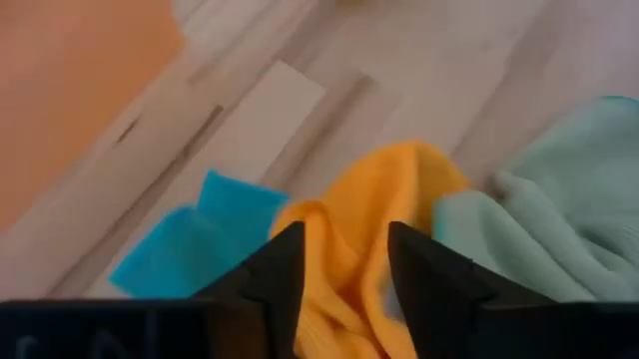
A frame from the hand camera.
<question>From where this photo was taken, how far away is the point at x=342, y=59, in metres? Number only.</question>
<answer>0.227</answer>
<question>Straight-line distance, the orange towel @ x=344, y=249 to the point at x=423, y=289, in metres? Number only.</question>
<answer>0.089</answer>
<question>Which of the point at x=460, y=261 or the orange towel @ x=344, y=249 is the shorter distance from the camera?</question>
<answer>point at x=460, y=261</answer>
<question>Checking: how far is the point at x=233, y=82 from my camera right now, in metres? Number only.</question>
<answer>0.221</answer>
